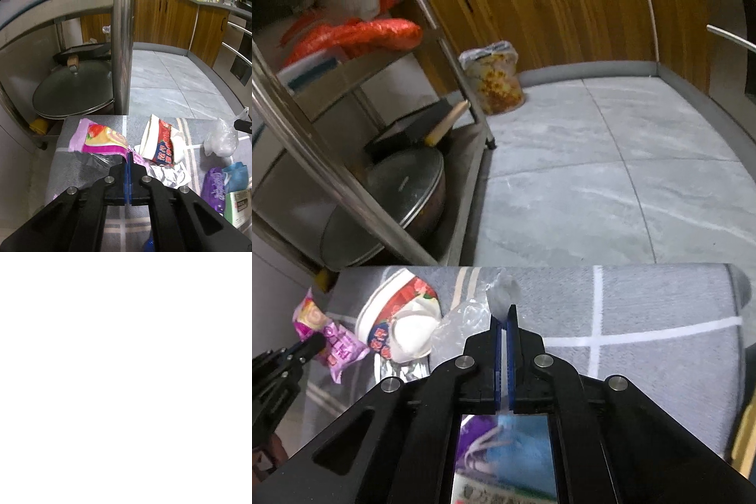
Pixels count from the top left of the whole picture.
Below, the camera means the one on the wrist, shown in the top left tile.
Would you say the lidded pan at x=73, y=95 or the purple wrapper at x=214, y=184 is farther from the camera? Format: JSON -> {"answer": "lidded pan"}
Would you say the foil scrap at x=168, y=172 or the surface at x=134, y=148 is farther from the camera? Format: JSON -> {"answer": "surface at x=134, y=148"}
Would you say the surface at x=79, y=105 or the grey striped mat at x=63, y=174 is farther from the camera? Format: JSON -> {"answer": "surface at x=79, y=105"}
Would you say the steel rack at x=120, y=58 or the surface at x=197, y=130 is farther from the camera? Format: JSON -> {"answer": "surface at x=197, y=130"}
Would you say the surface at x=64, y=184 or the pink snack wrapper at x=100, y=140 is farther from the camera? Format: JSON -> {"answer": "surface at x=64, y=184"}
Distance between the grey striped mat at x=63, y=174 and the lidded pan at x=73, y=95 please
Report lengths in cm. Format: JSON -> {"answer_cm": 20.3}
